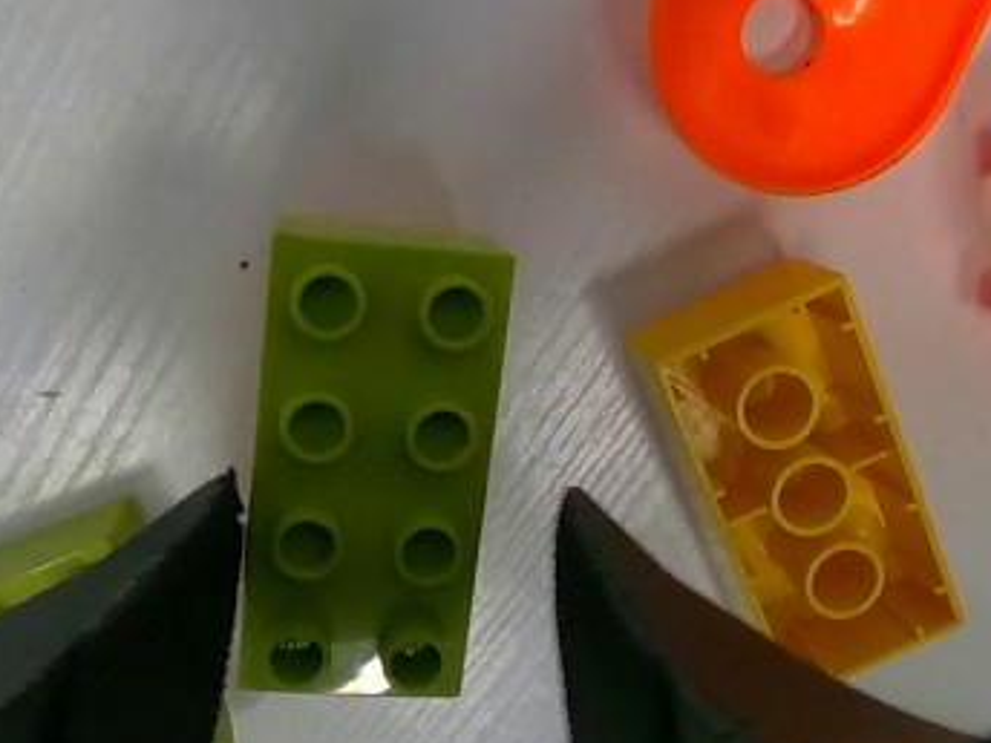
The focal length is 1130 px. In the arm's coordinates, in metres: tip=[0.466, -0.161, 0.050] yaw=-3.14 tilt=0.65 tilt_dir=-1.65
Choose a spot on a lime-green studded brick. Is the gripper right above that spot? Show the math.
Lime-green studded brick: pixel (370, 462)
Where the gripper would land: (392, 506)
Offset right in the image: about -0.003 m
Offset up in the image: about 0.007 m
Image right, in the arm's axes = (cos(yaw), sin(yaw)) = (cos(-3.14), sin(-3.14)) = (-1.000, -0.002)
Image up, in the arm's axes = (-sin(yaw), cos(yaw)) = (0.002, -1.000)
Move = offset right * image right + offset up * image up = -0.003 * (-1.000, -0.002) + 0.007 * (0.002, -1.000) = (0.003, -0.007) m
New position = tip + move = (0.466, -0.161) + (0.003, -0.007) = (0.469, -0.168) m
Length of the move = sqrt(0.003^2 + (-0.007)^2) = 0.008 m
Lined up (within 0.02 m)? 0.008 < 0.02, so yes
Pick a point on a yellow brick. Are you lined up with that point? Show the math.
Yellow brick: pixel (816, 462)
Where the gripper would land: (392, 506)
Offset right in the image: about 0.065 m
Offset up in the image: about -0.001 m
Image right, in the arm's axes = (cos(yaw), sin(yaw)) = (cos(-3.14), sin(-3.14)) = (-1.000, -0.002)
Image up, in the arm's axes = (-sin(yaw), cos(yaw)) = (0.002, -1.000)
Move = offset right * image right + offset up * image up = 0.065 * (-1.000, -0.002) + (-0.001) * (0.002, -1.000) = (-0.065, 0.001) m
New position = tip + move = (0.466, -0.161) + (-0.065, 0.001) = (0.401, -0.160) m
Length of the move = sqrt((-0.065)^2 + 0.001^2) = 0.065 m
Lined up (within 0.02 m)? 0.065 >= 0.02, so no
